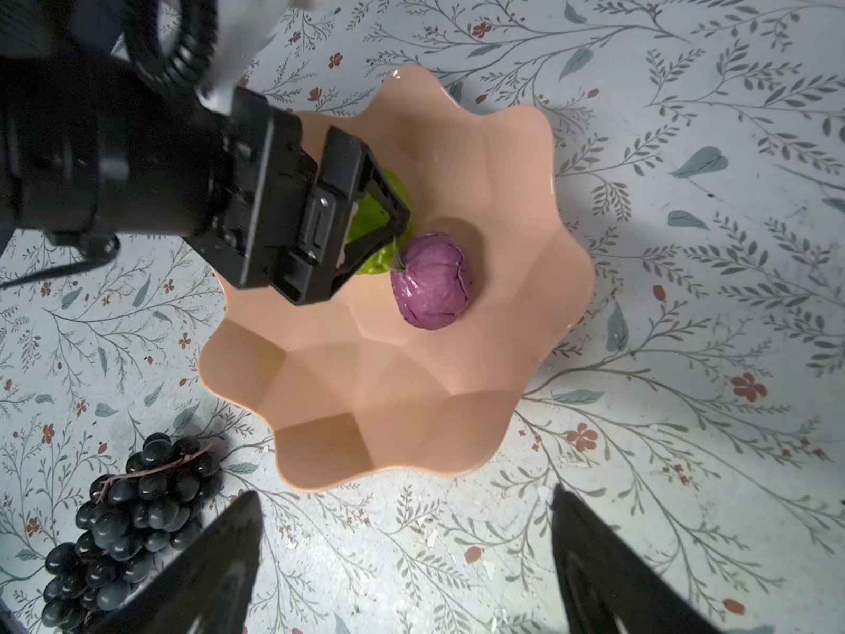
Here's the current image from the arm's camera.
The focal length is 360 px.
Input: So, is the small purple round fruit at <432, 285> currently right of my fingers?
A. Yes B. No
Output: A
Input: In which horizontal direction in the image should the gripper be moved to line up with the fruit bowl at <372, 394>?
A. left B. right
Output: A
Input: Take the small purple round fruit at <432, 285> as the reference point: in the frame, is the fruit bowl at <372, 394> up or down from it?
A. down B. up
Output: A
